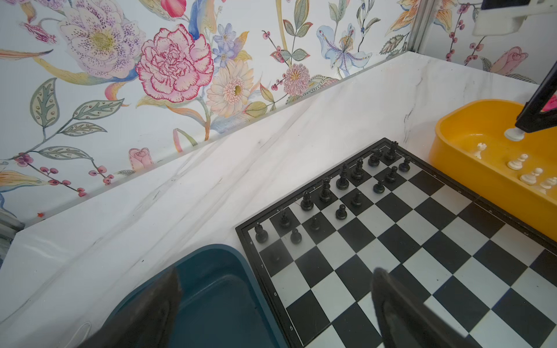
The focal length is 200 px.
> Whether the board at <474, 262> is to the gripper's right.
Yes.
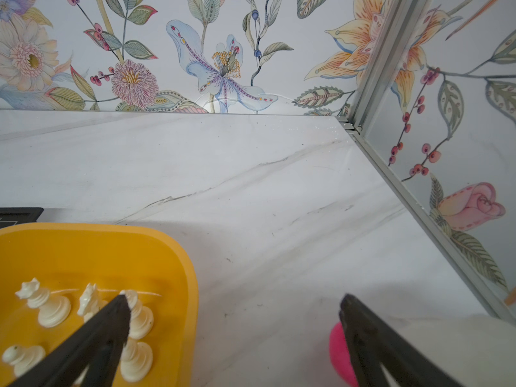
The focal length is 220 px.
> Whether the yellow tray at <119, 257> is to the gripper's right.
No.
